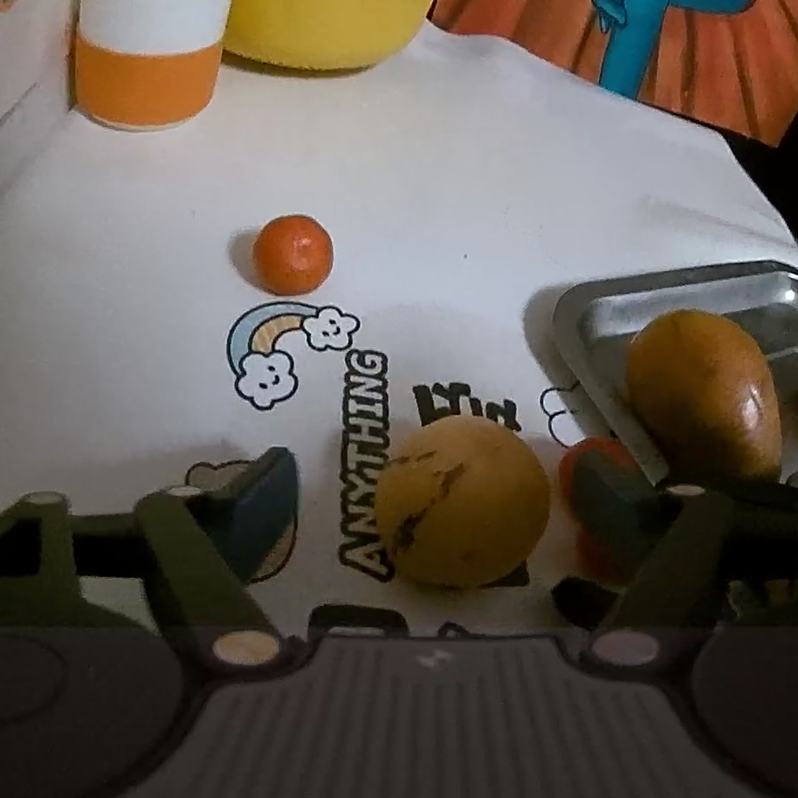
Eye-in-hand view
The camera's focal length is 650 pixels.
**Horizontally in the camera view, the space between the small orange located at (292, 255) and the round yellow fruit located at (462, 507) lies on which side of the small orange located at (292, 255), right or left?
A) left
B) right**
B)

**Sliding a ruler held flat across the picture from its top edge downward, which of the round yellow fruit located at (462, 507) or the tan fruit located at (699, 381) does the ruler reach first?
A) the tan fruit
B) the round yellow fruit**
A)

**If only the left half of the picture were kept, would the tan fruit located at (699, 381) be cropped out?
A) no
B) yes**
B)

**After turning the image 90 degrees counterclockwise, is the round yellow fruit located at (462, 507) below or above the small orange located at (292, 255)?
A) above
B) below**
A)

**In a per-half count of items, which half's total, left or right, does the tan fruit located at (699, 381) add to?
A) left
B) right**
B)

